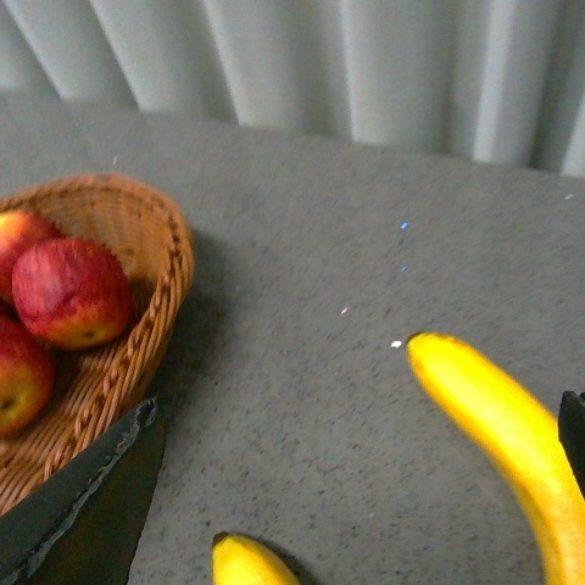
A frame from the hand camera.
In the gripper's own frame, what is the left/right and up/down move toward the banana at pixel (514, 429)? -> right by 9.5cm, down by 10.7cm
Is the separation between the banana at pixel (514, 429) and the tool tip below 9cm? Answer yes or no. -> no
